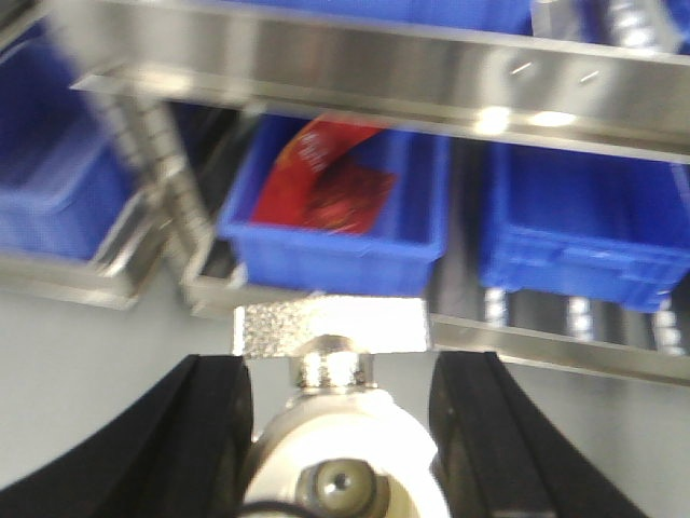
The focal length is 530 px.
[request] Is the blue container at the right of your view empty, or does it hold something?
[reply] The blue container at the right looks empty.
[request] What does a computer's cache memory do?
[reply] Cache memory keeps frequently used data close to the processor so it can be fetched quickly.
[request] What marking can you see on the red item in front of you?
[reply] The red item has some pale, blurry markings on it.
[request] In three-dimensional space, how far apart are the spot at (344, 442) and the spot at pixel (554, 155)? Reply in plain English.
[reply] The direct distance between the spot at (344, 442) and the spot at pixel (554, 155) works out to 1.045 metres.
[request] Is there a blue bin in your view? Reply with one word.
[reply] Yes
